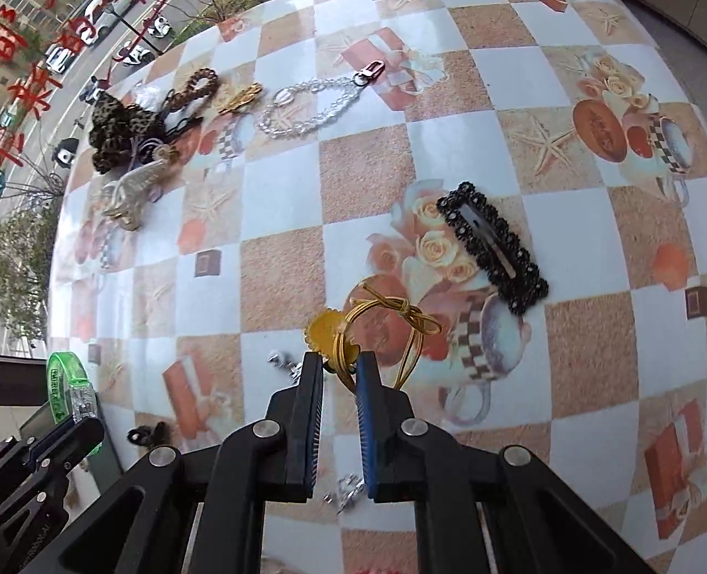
depth at point x=495, y=62 = 20 centimeters.
camera depth of point x=69, y=232 = 32 centimeters.
point x=230, y=382 range from camera = 22 centimeters.
point x=110, y=91 vs point x=204, y=388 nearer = Point x=204, y=388.
depth of point x=338, y=337 = 12 centimeters.
